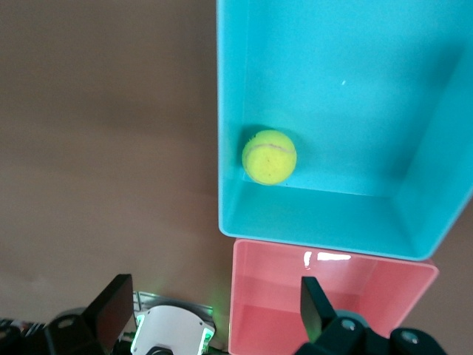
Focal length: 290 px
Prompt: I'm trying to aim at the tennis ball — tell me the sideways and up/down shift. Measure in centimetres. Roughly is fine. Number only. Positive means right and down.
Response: +4, -7

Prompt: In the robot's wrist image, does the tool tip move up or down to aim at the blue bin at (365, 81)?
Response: up

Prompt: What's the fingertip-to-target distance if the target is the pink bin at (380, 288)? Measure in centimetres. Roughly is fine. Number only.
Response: 37

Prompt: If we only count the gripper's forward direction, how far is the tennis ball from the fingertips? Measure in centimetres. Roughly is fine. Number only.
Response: 15

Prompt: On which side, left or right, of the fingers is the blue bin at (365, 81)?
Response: right

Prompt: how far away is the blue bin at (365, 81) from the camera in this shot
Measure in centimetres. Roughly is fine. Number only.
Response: 30

